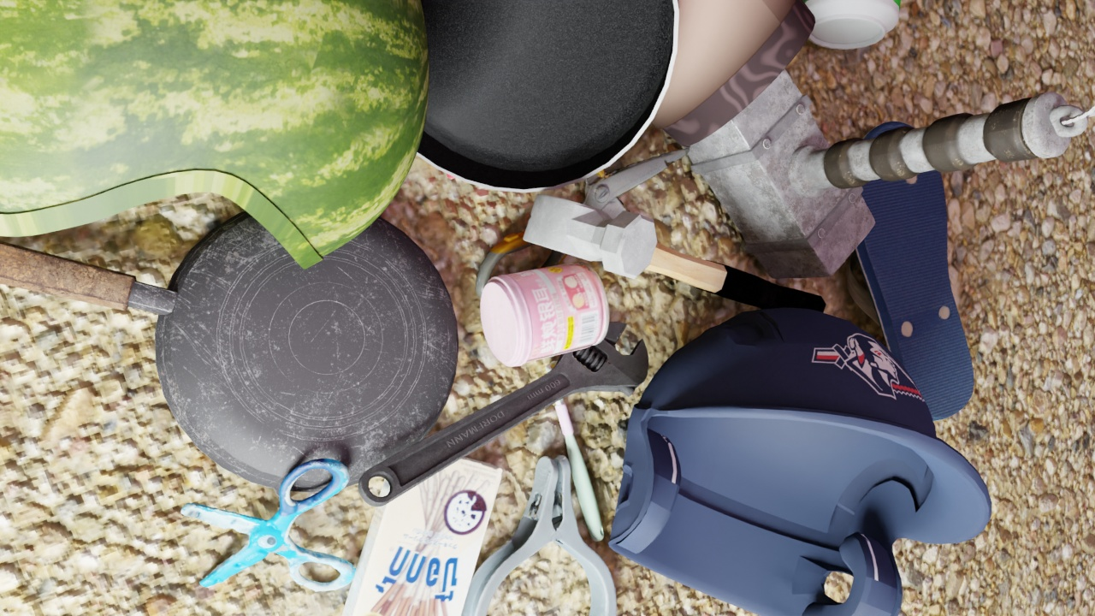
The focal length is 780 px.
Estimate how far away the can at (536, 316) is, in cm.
58.2
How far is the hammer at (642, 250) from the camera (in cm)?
62.5
